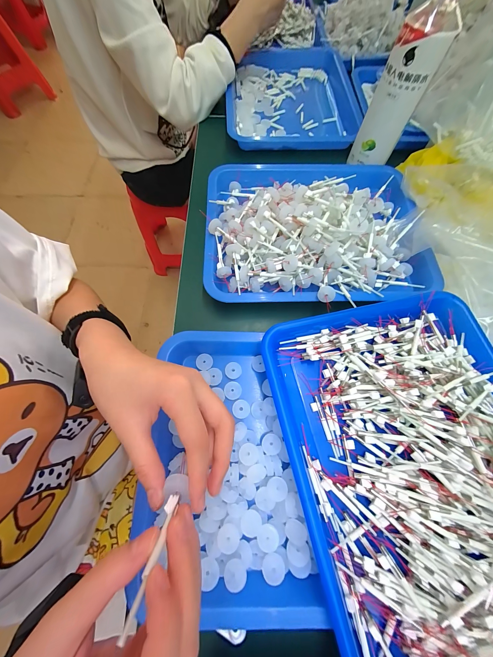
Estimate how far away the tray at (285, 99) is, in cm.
49.8
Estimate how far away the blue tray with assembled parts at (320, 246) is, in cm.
33.5
